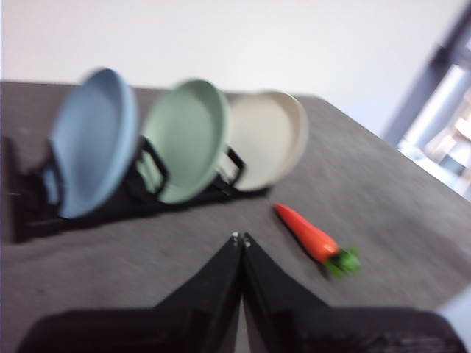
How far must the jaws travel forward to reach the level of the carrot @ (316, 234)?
35.0 centimetres.
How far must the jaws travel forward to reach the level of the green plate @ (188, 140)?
42.3 centimetres.
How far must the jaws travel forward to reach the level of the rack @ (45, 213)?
26.2 centimetres.
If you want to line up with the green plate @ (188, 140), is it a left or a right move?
Left.
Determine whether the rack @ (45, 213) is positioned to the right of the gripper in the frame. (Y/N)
N.
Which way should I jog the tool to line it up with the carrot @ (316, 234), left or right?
Right.
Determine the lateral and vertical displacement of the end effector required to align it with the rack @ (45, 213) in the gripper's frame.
24.5 centimetres to the left, 11.8 centimetres down.
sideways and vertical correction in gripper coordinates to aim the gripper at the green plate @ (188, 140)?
8.8 centimetres to the left, 6.5 centimetres down.
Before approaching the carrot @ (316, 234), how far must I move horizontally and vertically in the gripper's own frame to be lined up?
11.9 centimetres to the right, 20.0 centimetres down.
